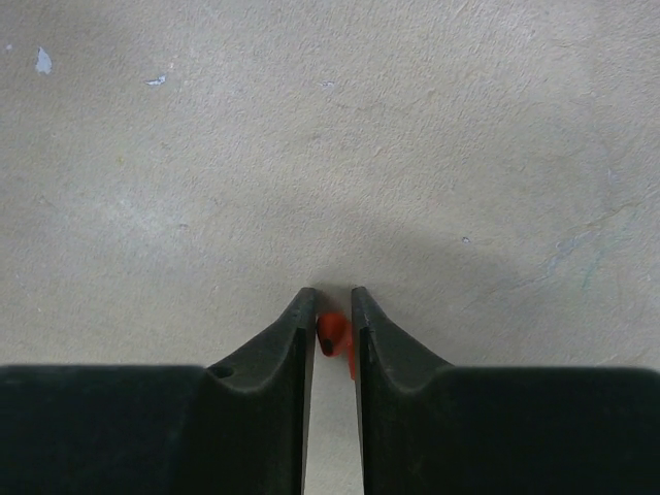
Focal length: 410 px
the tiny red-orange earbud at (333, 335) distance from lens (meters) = 0.151
